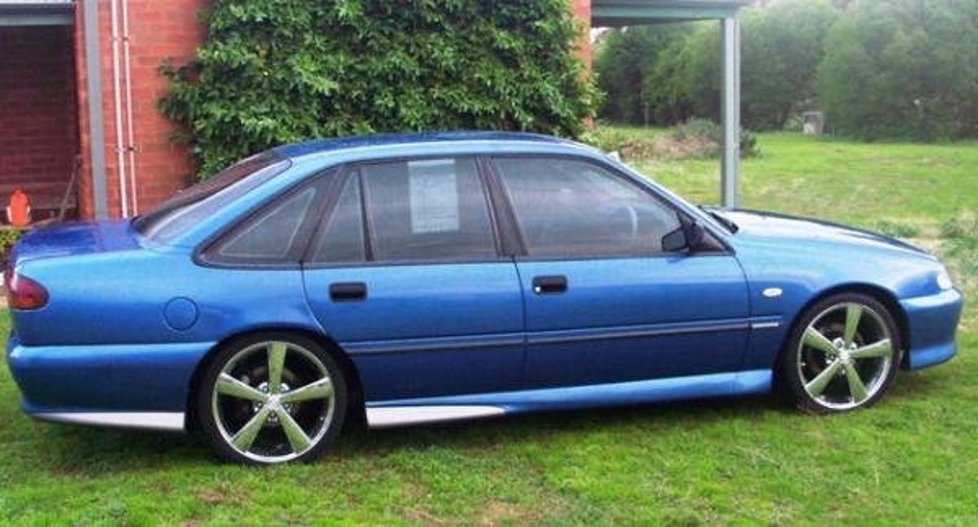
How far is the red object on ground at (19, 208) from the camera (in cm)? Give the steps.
Endpoints: (18, 188), (18, 227)
Actual size ≈ 34.7 cm
Size in pixels = 227 - 188 = 39 px
Focal length ≈ 1250 px
Depth = focal length * actual size / size in pixels = 1250 * 34.7 / 39 = 1112.2 cm
